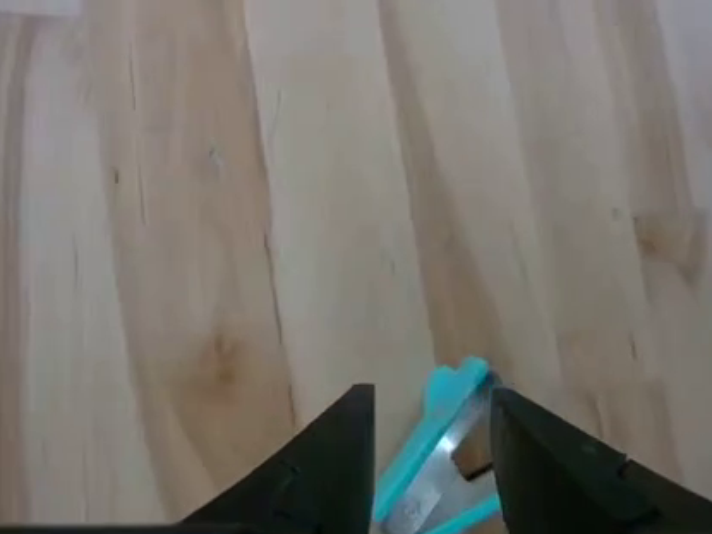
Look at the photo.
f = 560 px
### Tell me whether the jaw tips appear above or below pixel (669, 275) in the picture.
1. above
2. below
2.

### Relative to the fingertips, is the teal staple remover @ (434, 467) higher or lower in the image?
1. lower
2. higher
1.

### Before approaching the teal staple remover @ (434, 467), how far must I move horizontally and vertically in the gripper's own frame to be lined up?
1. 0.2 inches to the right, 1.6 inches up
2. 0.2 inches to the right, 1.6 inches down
2.

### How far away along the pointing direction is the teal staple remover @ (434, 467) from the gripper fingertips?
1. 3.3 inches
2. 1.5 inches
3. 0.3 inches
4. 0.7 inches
2.

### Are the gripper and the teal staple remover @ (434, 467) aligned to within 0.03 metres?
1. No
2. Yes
1.

